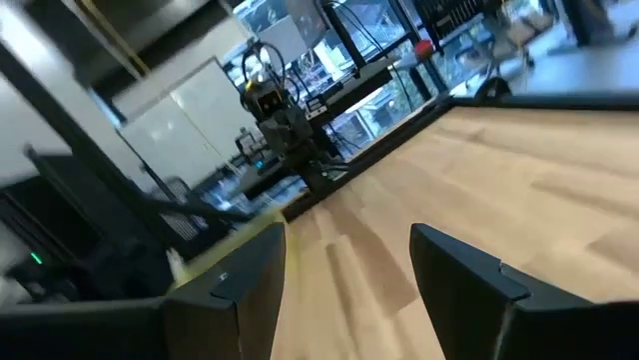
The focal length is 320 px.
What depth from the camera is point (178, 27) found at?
3.391 m

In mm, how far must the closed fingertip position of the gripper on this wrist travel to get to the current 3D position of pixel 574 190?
332

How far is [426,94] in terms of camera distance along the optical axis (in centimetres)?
271.8

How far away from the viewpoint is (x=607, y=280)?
0.240 meters

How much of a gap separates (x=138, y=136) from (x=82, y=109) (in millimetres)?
546

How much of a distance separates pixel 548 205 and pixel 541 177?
2.17 inches

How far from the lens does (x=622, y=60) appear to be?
2.260 m

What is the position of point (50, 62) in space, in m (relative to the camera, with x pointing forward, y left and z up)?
(3.106, 2.672, 1.141)

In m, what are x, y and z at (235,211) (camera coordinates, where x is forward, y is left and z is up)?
(0.765, 0.215, -0.073)

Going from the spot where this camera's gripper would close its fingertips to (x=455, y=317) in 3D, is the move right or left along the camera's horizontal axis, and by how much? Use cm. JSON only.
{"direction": "right", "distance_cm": 2.1}

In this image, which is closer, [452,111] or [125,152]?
[452,111]

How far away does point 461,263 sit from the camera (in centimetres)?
7.6

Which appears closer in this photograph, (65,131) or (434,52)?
(65,131)

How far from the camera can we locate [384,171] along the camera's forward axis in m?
0.675

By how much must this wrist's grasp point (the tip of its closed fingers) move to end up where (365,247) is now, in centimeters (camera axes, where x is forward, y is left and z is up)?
(36.4, -4.7, -7.9)

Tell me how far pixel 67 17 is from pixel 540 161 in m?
4.339

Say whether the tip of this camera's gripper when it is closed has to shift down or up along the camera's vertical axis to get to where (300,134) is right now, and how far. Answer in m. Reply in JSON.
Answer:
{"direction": "up", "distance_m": 0.101}

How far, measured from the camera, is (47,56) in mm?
3102

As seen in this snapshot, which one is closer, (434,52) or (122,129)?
(434,52)

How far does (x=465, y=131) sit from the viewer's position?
0.607m

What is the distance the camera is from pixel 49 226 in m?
2.154

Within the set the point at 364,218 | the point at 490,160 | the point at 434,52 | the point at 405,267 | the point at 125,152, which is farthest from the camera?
the point at 125,152

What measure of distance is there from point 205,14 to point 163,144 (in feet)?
4.736

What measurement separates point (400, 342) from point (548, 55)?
12.427 feet

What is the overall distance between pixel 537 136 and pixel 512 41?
11.567ft

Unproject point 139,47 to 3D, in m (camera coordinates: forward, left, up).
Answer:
(3.374, 1.964, 1.395)

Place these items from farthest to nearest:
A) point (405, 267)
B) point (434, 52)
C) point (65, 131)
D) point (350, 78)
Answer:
1. point (434, 52)
2. point (350, 78)
3. point (65, 131)
4. point (405, 267)
